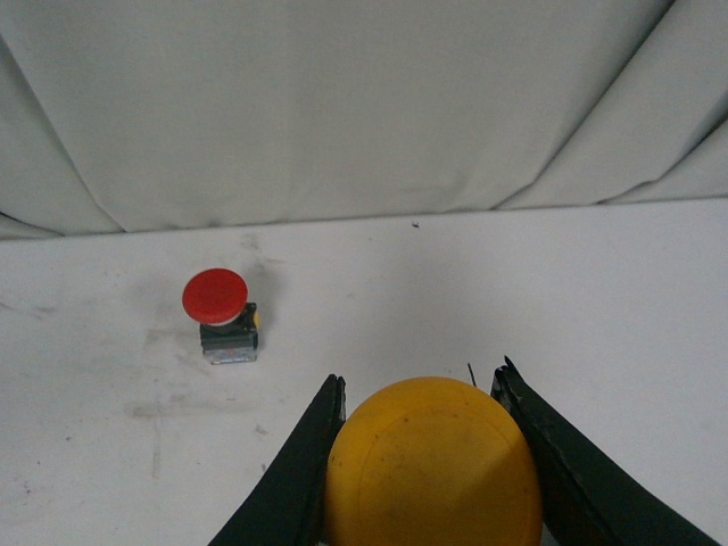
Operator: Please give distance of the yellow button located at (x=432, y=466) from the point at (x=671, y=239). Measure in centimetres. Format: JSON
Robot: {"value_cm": 46.3}
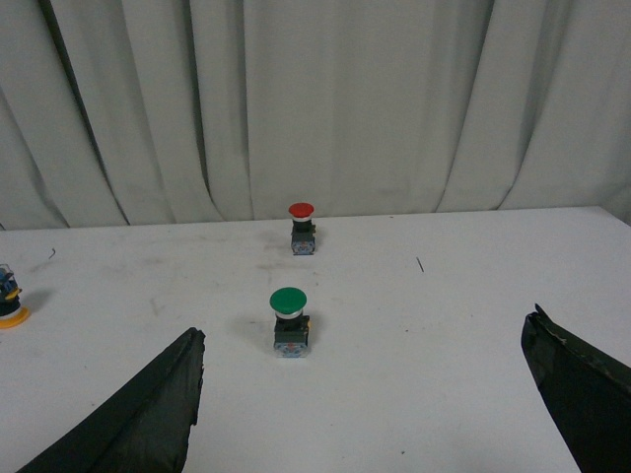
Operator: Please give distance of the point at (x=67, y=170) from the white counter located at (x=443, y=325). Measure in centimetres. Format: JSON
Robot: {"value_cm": 62.2}
